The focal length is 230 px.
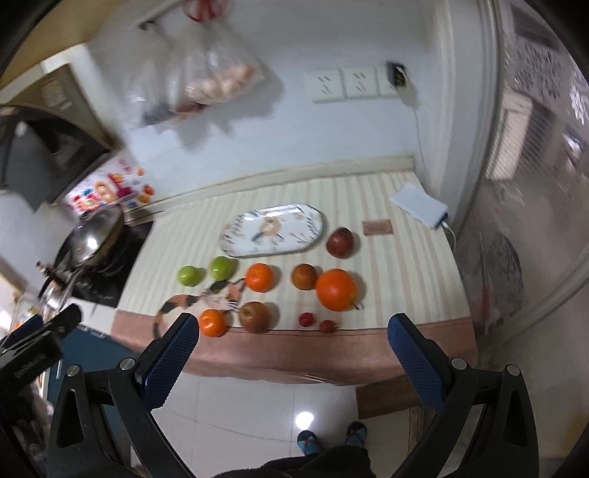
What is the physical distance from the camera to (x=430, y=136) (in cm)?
49.9

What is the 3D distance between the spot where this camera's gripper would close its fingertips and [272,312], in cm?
35.9

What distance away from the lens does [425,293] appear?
0.409 meters

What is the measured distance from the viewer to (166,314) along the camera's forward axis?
53.4 cm

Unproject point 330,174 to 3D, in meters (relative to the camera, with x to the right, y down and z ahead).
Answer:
(0.119, -0.241, 0.701)

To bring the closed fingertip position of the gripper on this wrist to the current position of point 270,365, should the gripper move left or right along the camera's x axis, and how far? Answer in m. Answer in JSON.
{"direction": "left", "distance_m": 0.046}

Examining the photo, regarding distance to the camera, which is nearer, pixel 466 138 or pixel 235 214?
pixel 466 138

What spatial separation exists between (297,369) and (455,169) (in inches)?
24.48

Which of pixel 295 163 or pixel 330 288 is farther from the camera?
pixel 295 163

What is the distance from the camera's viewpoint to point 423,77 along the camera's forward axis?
1.303 ft

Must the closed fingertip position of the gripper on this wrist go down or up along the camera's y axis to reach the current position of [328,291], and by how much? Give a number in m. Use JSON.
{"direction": "down", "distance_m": 0.041}

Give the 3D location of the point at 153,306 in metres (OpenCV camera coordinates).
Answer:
(-0.407, 0.166, 0.562)

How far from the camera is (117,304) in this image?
0.603 m

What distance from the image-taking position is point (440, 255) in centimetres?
44.8

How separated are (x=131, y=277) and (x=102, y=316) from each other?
0.204m

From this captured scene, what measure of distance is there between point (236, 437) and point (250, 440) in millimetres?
84

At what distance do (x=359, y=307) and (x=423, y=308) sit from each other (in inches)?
5.34

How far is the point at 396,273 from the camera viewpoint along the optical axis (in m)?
0.454

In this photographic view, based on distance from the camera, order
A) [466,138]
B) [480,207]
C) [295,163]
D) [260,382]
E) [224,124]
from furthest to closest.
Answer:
1. [260,382]
2. [295,163]
3. [224,124]
4. [480,207]
5. [466,138]

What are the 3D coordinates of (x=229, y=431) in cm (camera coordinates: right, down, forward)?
(-34.8, 100.7, 92.0)

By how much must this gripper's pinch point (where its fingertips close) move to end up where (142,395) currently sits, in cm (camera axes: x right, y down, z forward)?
(-5.7, 1.8, -7.2)

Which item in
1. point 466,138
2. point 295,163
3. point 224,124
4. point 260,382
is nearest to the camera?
point 466,138

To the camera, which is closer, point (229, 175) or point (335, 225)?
point (335, 225)

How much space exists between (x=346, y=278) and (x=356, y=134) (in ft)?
1.427

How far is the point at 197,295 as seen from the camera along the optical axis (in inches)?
21.65

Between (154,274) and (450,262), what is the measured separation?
0.842 meters

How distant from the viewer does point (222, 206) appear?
75.4 centimetres
